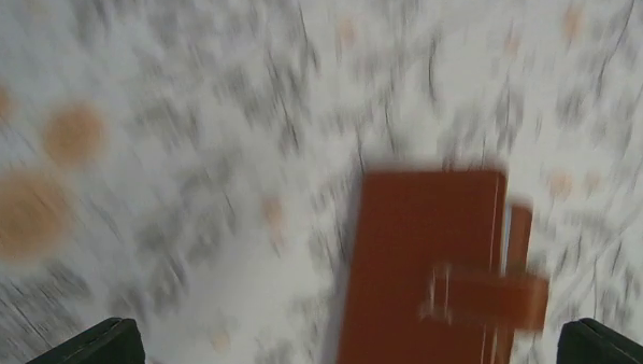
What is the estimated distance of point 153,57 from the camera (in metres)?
0.227

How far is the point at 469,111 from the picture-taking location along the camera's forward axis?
236 mm

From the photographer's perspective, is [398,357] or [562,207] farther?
[562,207]

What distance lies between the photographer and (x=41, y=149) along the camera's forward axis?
21.9 cm

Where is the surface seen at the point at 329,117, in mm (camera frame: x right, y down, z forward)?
(4, -32, 230)

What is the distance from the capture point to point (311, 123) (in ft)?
0.753

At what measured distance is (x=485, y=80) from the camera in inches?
9.40

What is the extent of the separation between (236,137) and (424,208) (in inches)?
3.76

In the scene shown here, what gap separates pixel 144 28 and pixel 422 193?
0.505 ft

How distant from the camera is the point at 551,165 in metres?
0.237

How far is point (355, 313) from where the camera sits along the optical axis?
21.0cm

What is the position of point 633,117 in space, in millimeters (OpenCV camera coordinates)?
(170, -35, 244)

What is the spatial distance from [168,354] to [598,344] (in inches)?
7.30

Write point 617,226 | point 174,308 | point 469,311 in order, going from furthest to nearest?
point 617,226 → point 174,308 → point 469,311

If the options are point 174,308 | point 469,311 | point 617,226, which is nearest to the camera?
point 469,311

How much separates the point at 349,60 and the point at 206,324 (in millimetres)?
144

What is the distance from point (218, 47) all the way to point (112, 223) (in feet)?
0.318

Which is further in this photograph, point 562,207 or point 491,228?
point 562,207

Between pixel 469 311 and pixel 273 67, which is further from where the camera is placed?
pixel 273 67

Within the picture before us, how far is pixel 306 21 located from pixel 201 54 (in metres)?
0.055

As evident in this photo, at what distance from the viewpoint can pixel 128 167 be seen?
221 millimetres

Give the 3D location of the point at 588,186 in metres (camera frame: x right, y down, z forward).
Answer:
(0.141, 0.003, 0.238)

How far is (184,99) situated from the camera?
22.6cm
